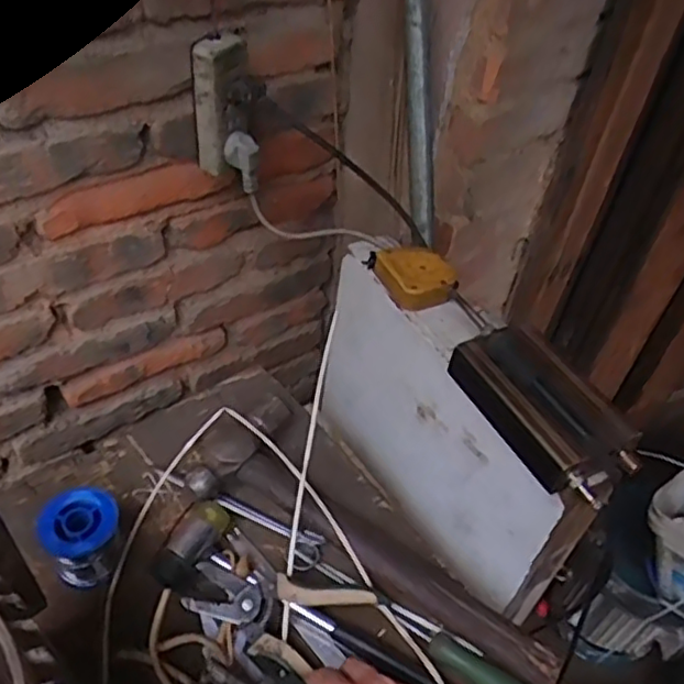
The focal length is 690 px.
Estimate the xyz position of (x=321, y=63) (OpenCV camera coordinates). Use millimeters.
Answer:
(-23, -316, 781)

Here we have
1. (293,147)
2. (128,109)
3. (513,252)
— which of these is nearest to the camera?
(128,109)

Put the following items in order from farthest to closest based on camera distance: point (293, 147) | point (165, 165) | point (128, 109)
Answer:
1. point (293, 147)
2. point (165, 165)
3. point (128, 109)

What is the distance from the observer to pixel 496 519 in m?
0.639

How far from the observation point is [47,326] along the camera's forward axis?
2.599ft

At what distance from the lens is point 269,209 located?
861mm

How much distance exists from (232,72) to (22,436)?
535 mm

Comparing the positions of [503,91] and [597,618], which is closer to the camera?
[503,91]

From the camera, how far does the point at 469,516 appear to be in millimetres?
685

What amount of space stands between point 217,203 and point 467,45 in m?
0.336

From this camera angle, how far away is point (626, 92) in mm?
821

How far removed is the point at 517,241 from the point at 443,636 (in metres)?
0.544

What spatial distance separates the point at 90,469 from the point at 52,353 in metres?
0.217

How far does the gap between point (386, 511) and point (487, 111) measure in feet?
1.393

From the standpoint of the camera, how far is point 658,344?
1005 millimetres

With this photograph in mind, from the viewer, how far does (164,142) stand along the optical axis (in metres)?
0.730

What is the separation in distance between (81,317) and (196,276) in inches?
5.72

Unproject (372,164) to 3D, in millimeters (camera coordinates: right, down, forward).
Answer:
(38, -221, 859)

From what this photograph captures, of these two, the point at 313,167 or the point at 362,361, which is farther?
the point at 313,167

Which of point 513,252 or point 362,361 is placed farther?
point 513,252

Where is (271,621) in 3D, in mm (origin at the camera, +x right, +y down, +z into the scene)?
(-56, 222, 548)

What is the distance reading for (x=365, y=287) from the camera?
73.1cm

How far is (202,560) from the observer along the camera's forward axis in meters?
0.585
